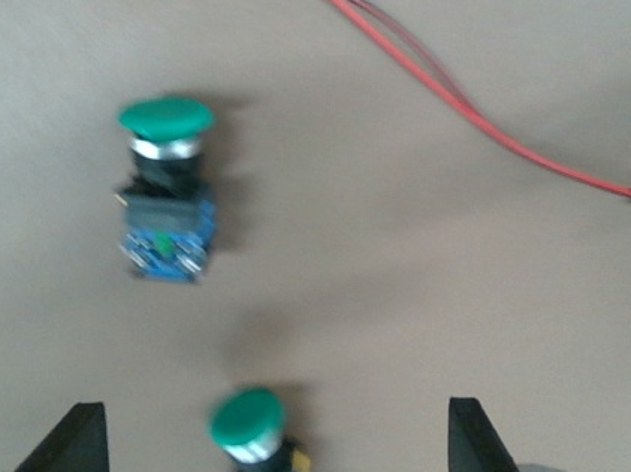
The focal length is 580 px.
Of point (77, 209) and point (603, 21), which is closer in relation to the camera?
point (603, 21)

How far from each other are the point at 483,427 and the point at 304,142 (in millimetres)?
160

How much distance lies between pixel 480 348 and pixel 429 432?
0.193 ft

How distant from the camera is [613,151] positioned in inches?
9.89

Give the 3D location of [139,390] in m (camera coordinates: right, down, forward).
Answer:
(-0.097, 0.085, 0.327)

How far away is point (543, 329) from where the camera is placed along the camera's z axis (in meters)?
0.289

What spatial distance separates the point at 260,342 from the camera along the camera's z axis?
0.308 m

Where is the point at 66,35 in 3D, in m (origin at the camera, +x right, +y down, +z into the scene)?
(-0.111, -0.089, 0.251)

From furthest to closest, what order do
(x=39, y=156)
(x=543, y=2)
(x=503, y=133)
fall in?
(x=39, y=156) > (x=503, y=133) > (x=543, y=2)

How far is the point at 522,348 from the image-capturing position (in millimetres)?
295

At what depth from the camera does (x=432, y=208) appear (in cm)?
26.9

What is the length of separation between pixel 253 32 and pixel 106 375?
20.3 centimetres

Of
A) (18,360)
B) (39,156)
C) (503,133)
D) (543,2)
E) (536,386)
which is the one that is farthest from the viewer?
(18,360)

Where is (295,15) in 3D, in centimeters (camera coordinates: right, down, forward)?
(-0.9, -9.4, 24.0)

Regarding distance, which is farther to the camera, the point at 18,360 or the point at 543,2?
the point at 18,360

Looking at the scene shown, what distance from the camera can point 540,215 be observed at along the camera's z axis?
0.873ft

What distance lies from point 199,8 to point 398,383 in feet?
0.687

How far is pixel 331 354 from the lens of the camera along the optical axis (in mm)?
307

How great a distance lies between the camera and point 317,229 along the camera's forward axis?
0.279m

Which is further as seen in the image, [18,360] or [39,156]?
[18,360]

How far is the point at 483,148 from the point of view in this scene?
0.839ft

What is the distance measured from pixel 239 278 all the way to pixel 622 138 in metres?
0.189

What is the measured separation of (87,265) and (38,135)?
0.070 metres
